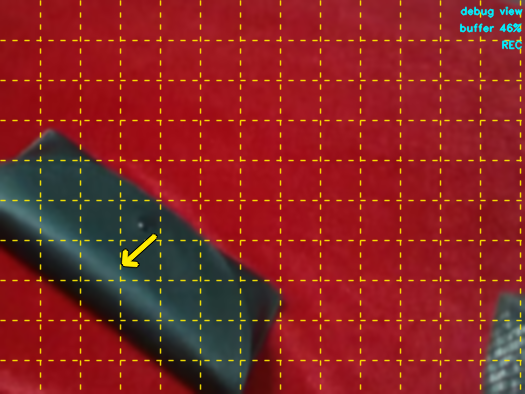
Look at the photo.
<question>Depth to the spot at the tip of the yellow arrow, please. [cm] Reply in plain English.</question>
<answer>In camera coordinates, the spot at the tip of the yellow arrow has a depth of 35.6 centimeters.</answer>
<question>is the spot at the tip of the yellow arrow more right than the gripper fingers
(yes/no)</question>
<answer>no</answer>
